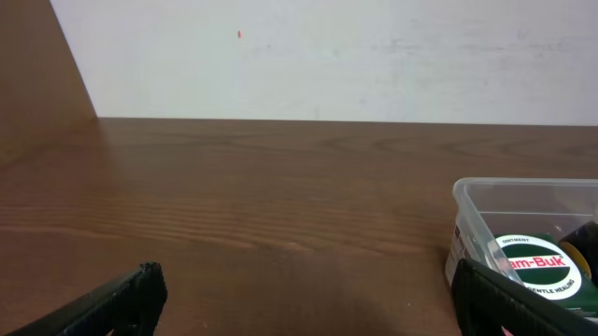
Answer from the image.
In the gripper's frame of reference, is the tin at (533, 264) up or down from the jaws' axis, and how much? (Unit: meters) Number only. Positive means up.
-0.085
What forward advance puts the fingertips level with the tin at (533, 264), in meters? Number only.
0.094
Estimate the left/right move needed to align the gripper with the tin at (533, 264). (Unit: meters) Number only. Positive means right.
0.168
